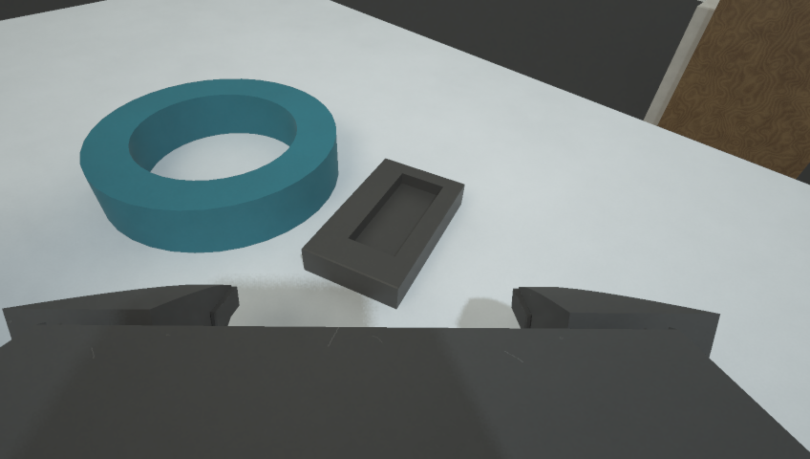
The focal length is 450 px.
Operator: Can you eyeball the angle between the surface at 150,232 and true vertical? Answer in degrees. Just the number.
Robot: 0
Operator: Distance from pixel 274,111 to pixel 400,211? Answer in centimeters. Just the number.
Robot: 9.6
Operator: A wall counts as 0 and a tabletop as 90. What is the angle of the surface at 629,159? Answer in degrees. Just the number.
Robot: 90
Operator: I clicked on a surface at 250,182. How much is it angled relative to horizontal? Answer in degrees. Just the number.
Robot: 0
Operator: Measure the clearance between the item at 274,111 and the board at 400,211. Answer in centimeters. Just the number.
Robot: 1.6
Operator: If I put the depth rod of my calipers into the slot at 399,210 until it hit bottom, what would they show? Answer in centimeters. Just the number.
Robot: 0.6
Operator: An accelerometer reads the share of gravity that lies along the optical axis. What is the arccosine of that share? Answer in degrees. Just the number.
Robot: 47
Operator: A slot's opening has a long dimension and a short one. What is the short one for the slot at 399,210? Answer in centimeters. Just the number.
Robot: 2.2
